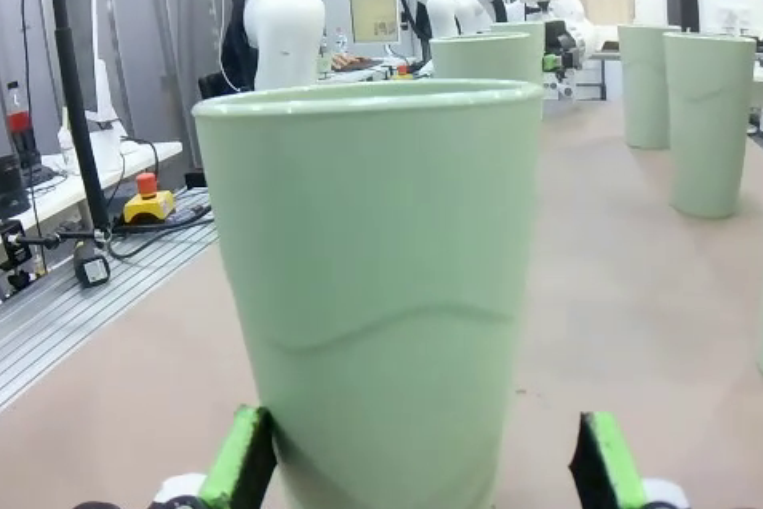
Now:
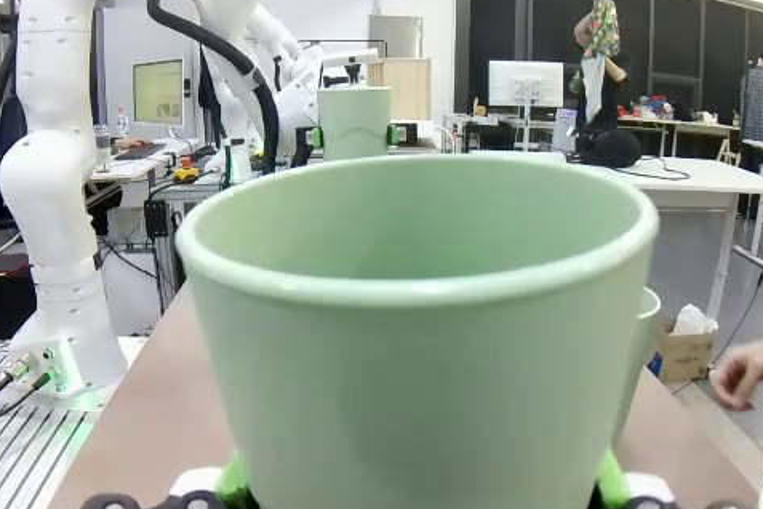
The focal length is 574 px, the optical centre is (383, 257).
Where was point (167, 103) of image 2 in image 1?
[383, 22]
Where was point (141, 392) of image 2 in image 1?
hidden
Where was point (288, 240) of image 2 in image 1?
out of view
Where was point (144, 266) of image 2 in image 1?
hidden
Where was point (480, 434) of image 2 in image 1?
out of view
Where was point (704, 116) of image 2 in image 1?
out of view
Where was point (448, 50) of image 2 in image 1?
out of view
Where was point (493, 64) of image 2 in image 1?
out of view
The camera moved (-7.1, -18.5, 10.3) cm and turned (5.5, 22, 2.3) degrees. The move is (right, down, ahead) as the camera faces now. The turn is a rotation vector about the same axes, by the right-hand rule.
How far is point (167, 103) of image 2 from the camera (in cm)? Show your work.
Same point in image 1: (383, 22)
Lens distortion: too large to triangulate
Depth by eye ~ 296.4 cm
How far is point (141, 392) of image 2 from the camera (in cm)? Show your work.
Same point in image 1: hidden, so can't triangulate
Depth by eye ~ 57.4 cm
